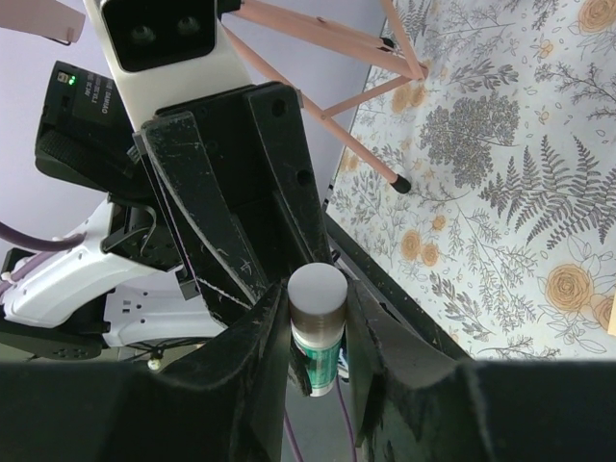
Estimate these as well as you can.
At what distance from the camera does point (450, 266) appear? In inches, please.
18.3 in.

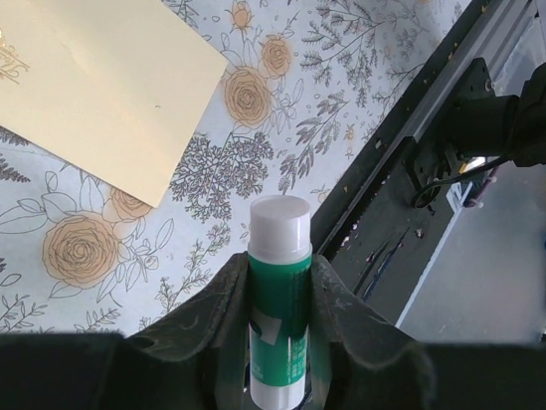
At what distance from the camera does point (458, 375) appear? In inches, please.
1.3 in.

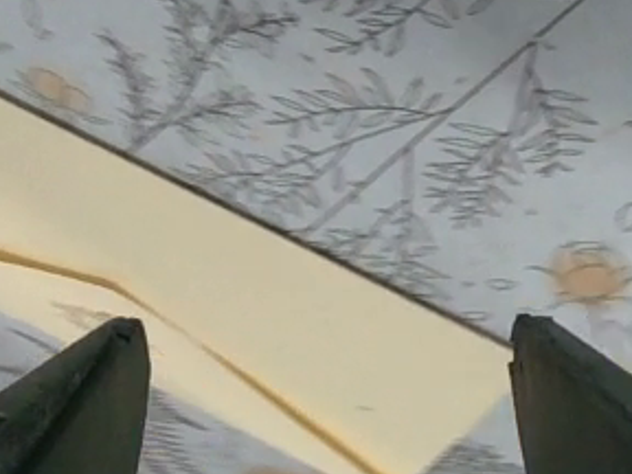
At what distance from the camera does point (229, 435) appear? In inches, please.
13.3 in.

